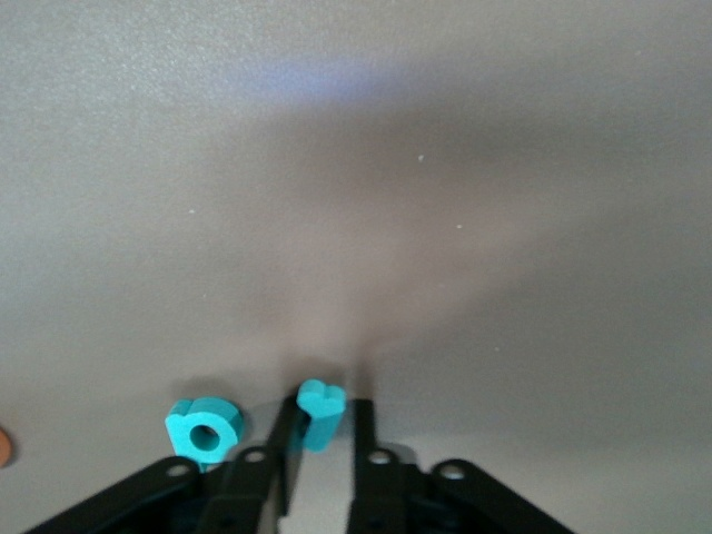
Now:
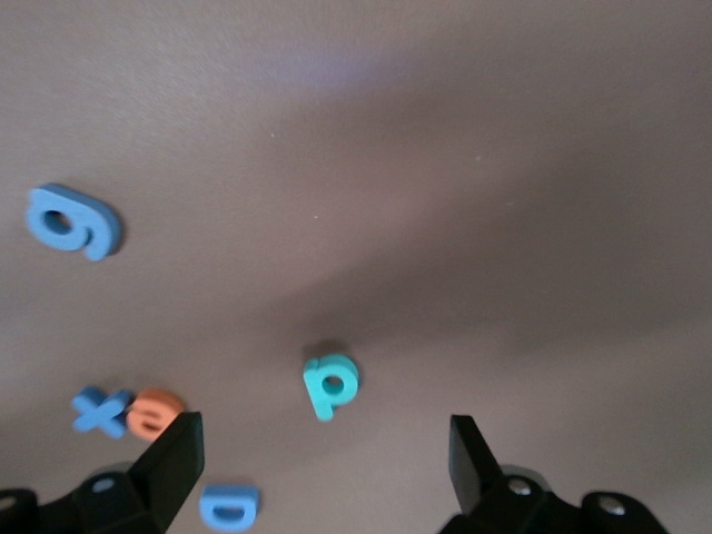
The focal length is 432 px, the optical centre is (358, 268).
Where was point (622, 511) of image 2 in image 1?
on the gripper
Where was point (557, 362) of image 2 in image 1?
[506, 441]
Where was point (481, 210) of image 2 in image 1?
[421, 232]
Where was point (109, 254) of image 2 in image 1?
out of view
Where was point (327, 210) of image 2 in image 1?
[210, 205]
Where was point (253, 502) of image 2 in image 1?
out of view
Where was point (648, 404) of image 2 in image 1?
[615, 505]
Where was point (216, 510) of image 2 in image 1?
out of view
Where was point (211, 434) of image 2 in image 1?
[49, 479]
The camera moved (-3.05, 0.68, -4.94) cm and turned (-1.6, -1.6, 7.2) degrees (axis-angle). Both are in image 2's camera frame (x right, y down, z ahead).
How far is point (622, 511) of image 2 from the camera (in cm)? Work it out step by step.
Same point in image 1: it moves with the camera, so can't triangulate
Depth by eye: about 9.3 cm
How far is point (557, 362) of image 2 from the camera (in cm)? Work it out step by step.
Same point in image 1: (506, 441)
Lens distortion: small
Corrected for the turn = (506, 441) rotated by (1.6, 1.6, -7.2) degrees = (538, 408)
Shift in y = 408 - 362 = 46 px
Pixels from centre = 408 - 268 = 140 px
Depth = (focal length * move down - pixels from centre * move ahead) / shift = (432 * 0.68 - 140 * (-4.94)) / 46 = (293.76 - (-691.6)) / 46 = 985.36 / 46 = 21.4 cm
